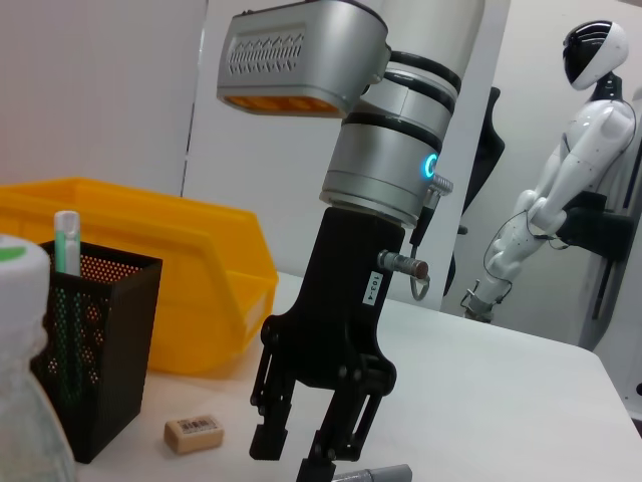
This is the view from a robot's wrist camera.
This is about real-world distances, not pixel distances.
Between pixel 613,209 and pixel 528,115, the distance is 1.9 ft.
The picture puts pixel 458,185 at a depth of 2.6 ft.
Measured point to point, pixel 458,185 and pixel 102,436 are 1.9 ft apart.
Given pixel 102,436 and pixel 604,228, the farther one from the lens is pixel 604,228.
